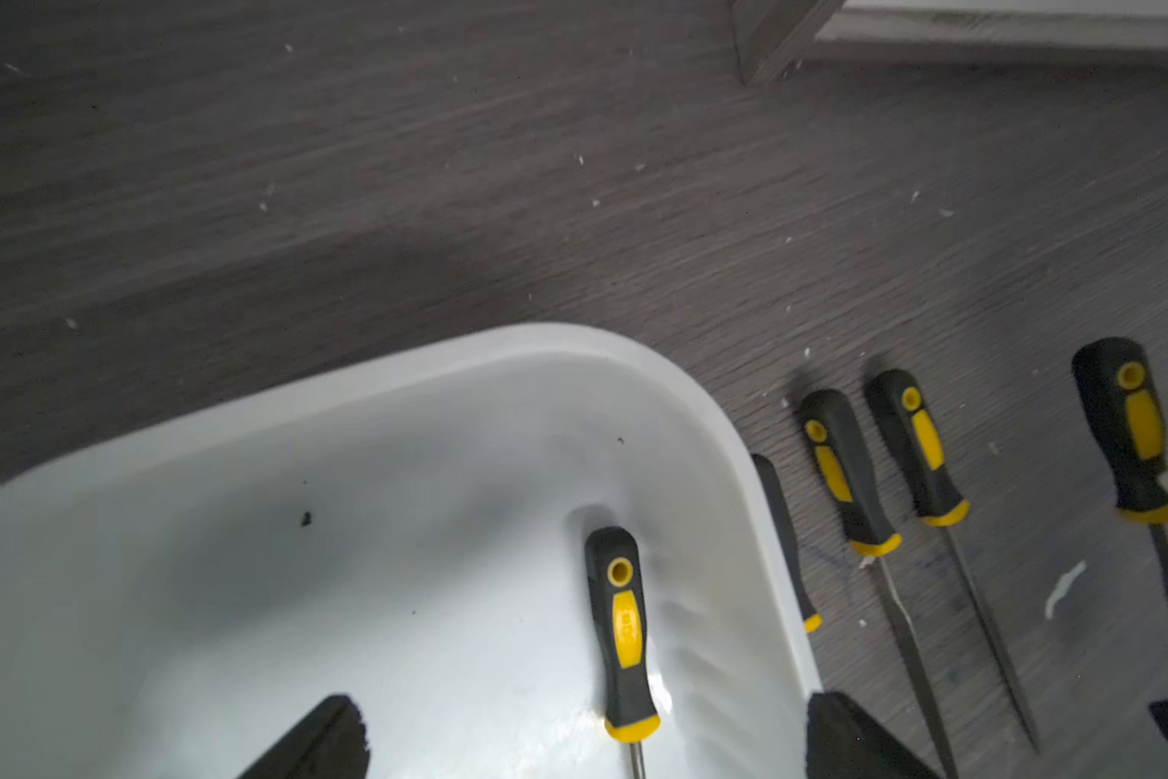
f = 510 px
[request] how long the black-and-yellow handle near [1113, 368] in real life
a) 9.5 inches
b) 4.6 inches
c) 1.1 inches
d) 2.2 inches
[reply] d
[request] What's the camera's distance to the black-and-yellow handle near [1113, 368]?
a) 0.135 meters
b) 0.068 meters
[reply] a
